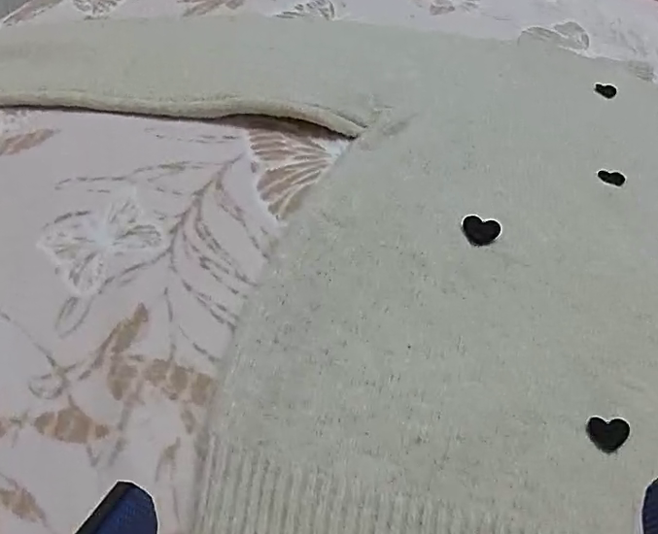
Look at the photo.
**please estimate depth for the point at (508, 21)
Answer in inches. Answer in JSON.**
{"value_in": 22.7}

**Going by depth from the camera, is the point at (374, 192) the nearer one relative to the point at (536, 527)? Answer in JSON.**
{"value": false}

**Which one is more distant from the lens: the point at (358, 515) or the point at (290, 285)? Answer in JSON.**
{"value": "point at (290, 285)"}

**Camera distance of the point at (256, 417)? Answer in inches. Answer in JSON.**
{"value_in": 8.8}

**What's the distance from my viewpoint to the point at (595, 510)? Answer in inches. Answer in JSON.**
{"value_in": 8.1}

**If you measured straight from the point at (536, 527) to the point at (256, 417) with a ruler, what would you get? Answer in inches. Answer in JSON.**
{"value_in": 4.5}

